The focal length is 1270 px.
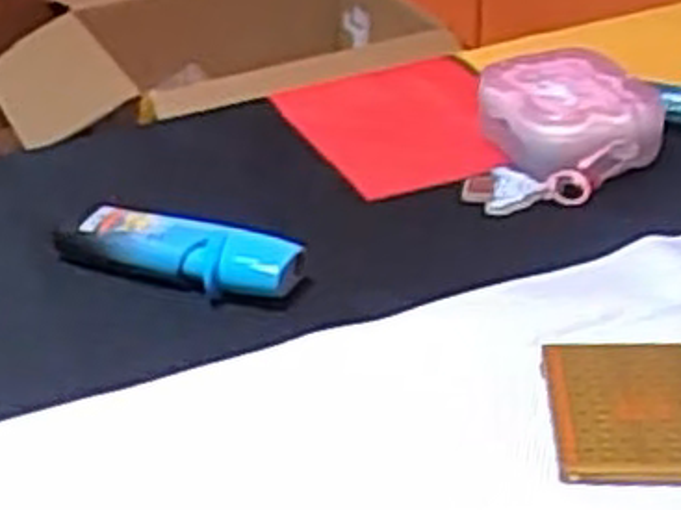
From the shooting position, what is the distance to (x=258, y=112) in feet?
1.654

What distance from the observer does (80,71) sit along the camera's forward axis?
109.8 centimetres

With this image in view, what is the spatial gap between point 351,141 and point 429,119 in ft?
0.102

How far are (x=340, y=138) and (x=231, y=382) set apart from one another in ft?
0.521

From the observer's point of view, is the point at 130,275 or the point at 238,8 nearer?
the point at 130,275

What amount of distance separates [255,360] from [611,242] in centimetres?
12.1

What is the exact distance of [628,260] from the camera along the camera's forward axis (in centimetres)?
39.0

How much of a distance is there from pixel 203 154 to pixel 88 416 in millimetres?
160

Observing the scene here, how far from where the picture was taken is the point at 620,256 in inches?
15.43

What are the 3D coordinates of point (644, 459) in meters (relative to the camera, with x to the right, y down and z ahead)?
(0.073, 0.049, 0.307)

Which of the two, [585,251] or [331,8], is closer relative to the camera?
[585,251]

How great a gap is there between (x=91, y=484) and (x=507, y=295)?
13.3 cm

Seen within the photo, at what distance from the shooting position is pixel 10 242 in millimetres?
428

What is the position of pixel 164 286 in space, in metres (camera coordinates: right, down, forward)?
(-0.055, 0.010, 0.392)

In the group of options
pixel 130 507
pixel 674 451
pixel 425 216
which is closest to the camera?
pixel 674 451

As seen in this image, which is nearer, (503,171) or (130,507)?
(130,507)

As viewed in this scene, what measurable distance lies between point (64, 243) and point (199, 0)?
2.888 feet

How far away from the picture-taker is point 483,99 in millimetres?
462

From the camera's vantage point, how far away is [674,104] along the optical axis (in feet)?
1.515

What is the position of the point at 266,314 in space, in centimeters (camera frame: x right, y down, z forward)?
(-2.2, 1.8, 37.8)

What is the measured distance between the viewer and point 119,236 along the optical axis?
399 mm

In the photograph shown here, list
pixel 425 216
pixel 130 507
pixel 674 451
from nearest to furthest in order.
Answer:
pixel 674 451 → pixel 130 507 → pixel 425 216

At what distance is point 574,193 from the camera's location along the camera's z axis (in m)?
0.430
